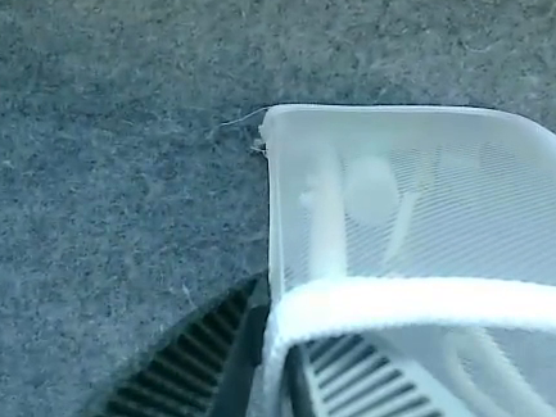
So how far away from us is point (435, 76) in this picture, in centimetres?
27.3 centimetres

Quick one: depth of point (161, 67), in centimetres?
27.8 centimetres

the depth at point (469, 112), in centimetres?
27.0 centimetres

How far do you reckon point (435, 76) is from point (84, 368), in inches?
8.3 inches

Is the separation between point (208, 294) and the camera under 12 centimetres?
No

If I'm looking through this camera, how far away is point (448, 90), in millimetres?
272 millimetres

